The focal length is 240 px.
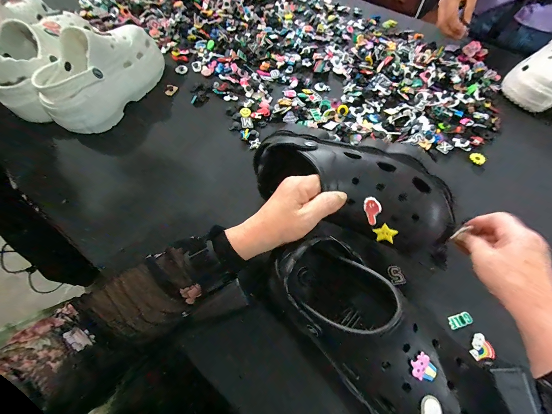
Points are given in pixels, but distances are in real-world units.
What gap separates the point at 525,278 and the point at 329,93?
44.6cm

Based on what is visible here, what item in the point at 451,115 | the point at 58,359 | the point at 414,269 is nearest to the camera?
the point at 58,359

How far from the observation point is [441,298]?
332mm

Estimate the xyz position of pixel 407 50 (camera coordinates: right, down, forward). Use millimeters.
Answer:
(324, -387, 587)

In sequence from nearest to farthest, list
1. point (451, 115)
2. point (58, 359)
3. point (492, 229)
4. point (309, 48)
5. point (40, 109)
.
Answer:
1. point (58, 359)
2. point (492, 229)
3. point (40, 109)
4. point (451, 115)
5. point (309, 48)

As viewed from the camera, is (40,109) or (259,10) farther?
(259,10)

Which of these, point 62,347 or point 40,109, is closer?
point 62,347

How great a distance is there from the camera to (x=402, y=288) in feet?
1.10

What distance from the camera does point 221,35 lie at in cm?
58.8

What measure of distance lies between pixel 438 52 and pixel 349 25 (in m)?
0.25

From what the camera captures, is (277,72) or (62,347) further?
(277,72)

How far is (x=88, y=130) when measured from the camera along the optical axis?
427mm

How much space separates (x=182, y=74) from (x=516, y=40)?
0.84m

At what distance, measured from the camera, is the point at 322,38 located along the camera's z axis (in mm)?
620

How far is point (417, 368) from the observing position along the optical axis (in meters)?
0.21

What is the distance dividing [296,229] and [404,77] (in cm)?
49.7

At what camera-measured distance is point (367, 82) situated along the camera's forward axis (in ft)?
1.73

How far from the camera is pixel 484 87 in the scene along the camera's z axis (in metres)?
0.54

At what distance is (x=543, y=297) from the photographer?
0.717 feet

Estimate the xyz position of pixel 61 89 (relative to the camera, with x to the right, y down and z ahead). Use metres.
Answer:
(-0.331, -0.182, 0.368)

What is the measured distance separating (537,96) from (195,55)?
0.74 metres

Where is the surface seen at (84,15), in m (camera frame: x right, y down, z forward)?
(-0.491, -0.492, 0.611)

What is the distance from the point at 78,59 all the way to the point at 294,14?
0.54 metres
